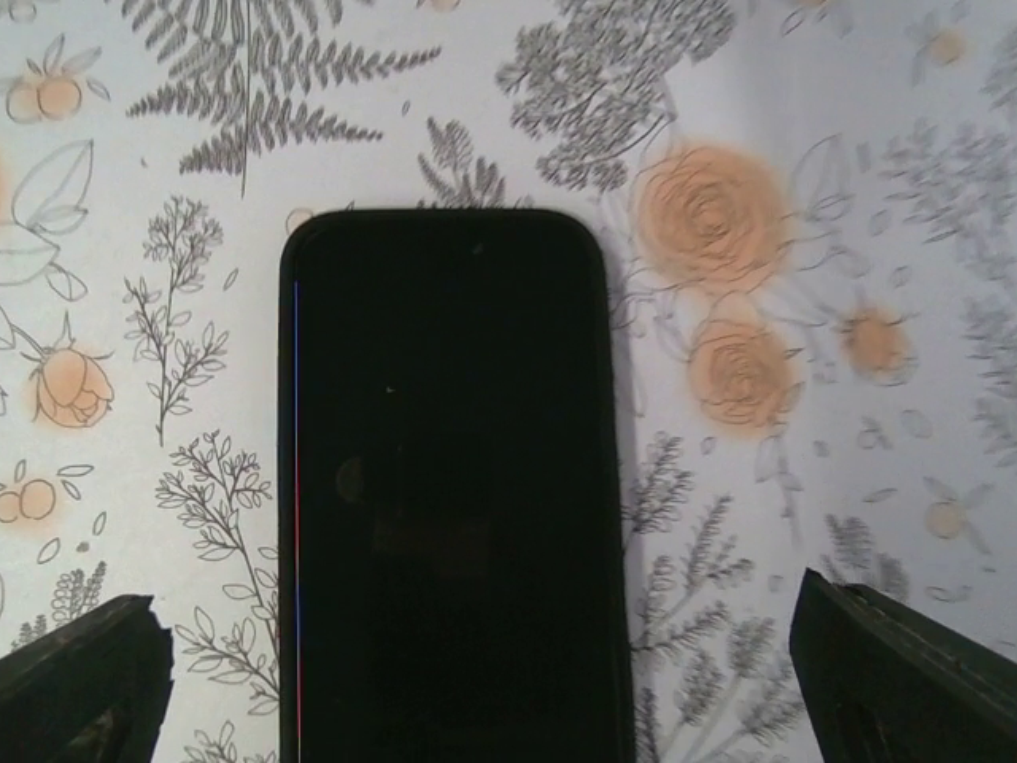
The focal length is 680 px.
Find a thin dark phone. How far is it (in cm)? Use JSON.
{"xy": [452, 627], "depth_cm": 15.4}
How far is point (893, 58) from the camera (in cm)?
19.0
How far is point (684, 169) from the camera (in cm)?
17.9
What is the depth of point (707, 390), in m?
0.17
